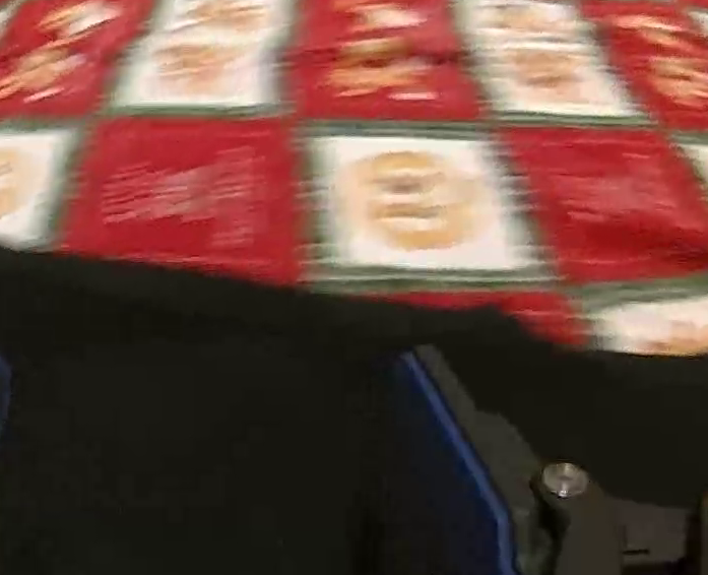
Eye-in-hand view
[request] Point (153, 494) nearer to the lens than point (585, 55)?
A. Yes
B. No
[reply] A.
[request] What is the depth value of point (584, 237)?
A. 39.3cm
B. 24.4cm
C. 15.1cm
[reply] B.
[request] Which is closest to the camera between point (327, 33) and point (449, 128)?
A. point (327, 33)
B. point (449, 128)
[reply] B.
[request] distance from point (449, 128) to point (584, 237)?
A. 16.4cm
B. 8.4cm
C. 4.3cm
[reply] B.
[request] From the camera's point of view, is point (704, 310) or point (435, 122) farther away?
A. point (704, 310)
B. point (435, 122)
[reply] B.
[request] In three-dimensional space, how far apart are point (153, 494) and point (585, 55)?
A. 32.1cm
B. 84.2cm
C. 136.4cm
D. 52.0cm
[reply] A.
